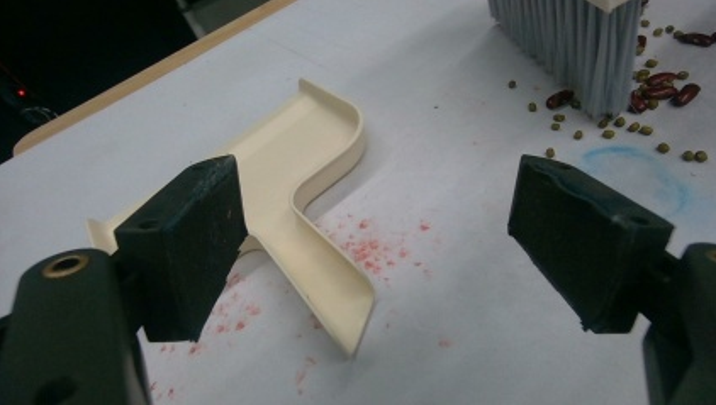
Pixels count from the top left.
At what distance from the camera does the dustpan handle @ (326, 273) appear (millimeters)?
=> 182 millimeters
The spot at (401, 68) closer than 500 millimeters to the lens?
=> yes
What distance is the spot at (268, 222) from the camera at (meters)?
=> 0.212 meters
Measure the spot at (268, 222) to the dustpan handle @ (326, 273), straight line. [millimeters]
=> 52 millimeters
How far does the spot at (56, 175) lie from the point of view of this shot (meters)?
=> 0.302 meters
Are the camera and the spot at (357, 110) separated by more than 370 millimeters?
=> no
